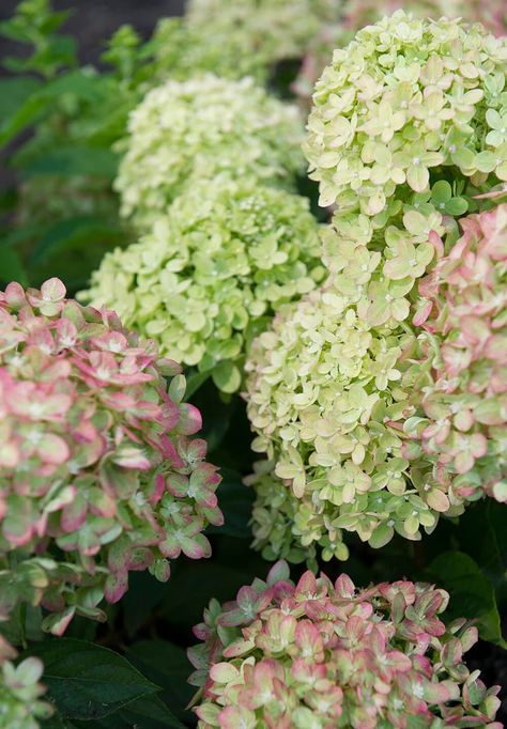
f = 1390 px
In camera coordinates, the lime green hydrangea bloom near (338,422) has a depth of 62.4 centimetres.
